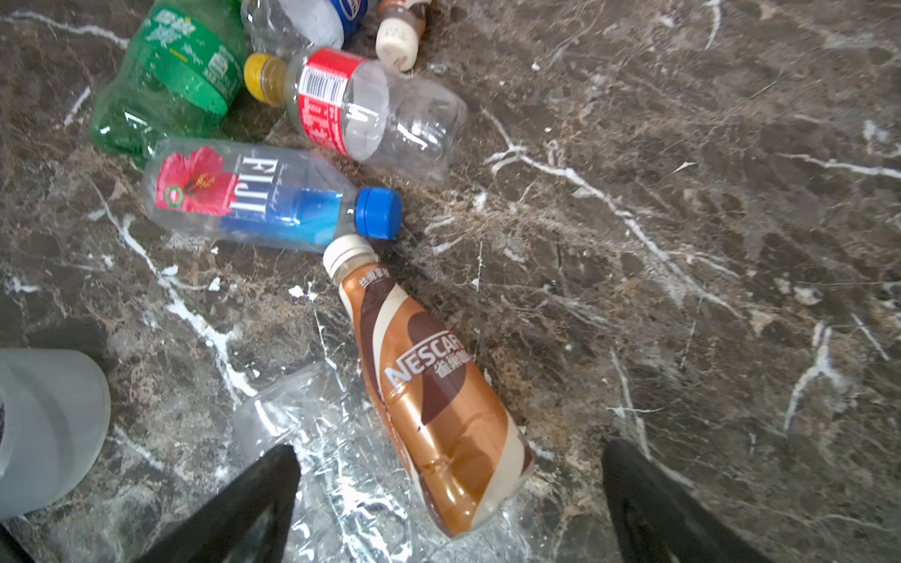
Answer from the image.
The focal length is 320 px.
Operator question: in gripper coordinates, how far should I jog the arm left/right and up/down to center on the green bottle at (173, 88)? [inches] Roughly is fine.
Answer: The in-plane displacement from the gripper axis to the green bottle at (173, 88) amounts to 7 inches left and 4 inches up.
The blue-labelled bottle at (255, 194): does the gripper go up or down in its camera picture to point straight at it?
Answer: Head up to aim at the blue-labelled bottle at (255, 194).
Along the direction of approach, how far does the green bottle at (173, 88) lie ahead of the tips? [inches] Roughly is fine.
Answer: 7 inches.
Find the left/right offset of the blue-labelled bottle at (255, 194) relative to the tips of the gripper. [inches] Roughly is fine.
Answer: It comes to 4 inches left.
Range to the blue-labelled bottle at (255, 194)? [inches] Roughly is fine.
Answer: It's about 7 inches away.
